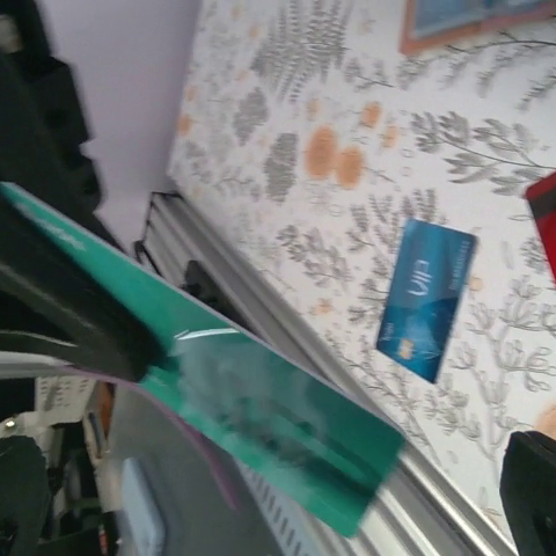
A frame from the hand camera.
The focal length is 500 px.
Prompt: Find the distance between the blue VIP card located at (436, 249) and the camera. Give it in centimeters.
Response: roughly 28.2 centimeters

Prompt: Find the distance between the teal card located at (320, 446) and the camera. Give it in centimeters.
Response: roughly 8.3 centimeters

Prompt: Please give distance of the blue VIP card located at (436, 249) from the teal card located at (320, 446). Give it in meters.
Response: roughly 0.222 meters

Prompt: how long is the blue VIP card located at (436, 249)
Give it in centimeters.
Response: roughly 8.5 centimeters

